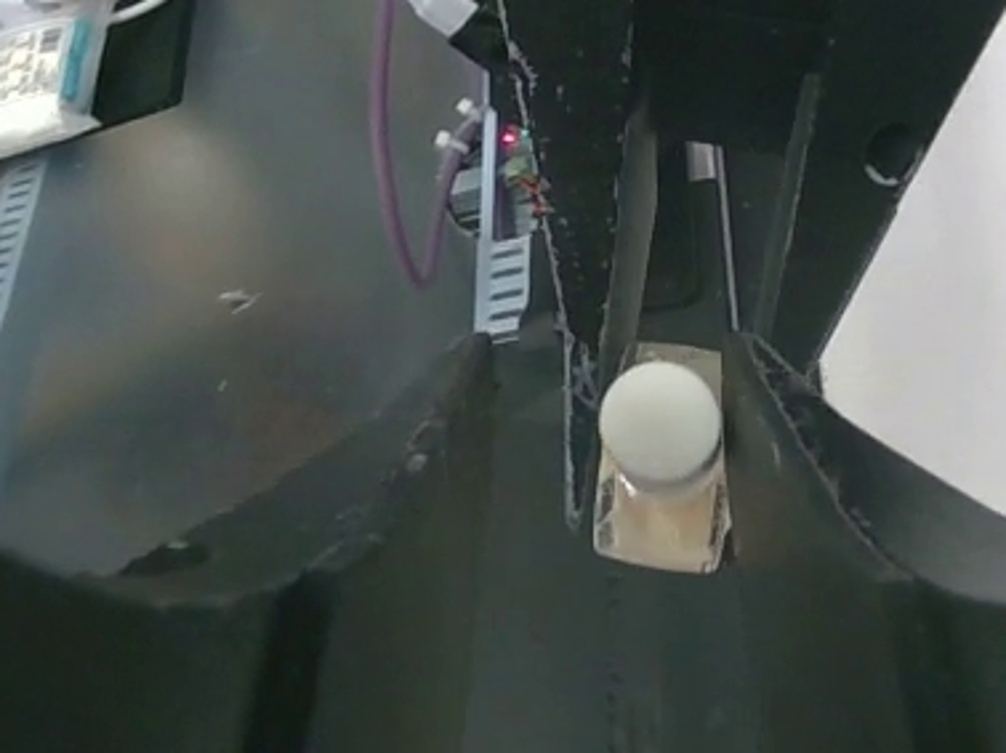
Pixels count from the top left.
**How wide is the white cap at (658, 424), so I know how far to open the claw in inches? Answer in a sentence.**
It measures about 0.6 in.

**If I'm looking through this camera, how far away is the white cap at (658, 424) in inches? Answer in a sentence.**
The camera is 5.2 in from the white cap at (658, 424).

